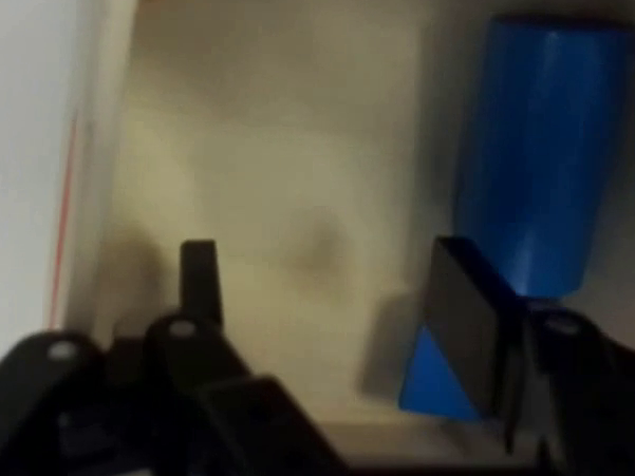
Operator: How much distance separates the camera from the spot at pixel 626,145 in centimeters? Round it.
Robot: 19 centimetres
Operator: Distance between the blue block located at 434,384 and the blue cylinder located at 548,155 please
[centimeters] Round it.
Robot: 7 centimetres
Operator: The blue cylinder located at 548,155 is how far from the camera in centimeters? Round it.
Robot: 17 centimetres
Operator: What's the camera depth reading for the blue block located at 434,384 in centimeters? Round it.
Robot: 21 centimetres
